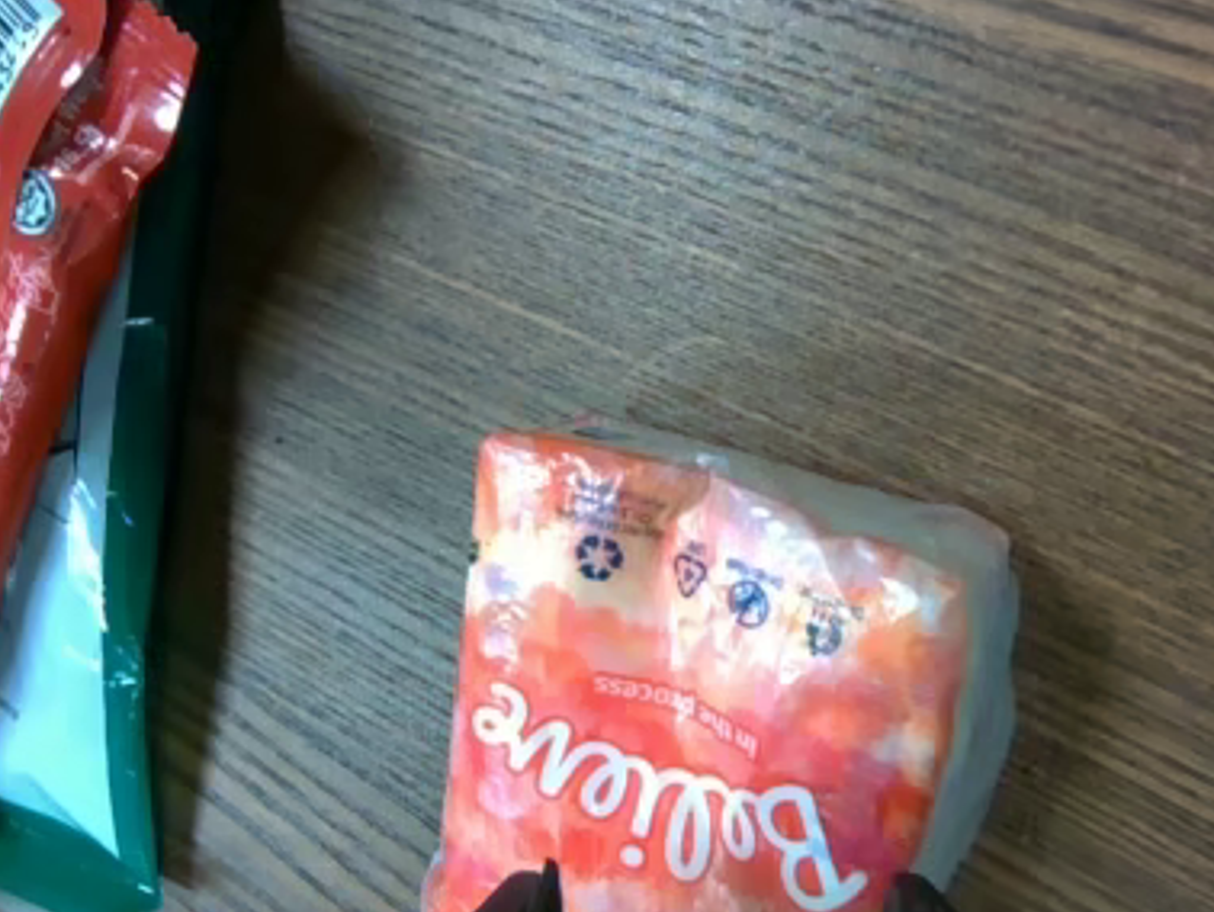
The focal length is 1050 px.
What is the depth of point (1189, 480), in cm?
10.5
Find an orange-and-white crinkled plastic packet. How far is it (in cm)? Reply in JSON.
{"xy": [733, 733], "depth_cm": 10.0}
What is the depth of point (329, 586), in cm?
15.2
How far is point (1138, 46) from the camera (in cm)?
10.0
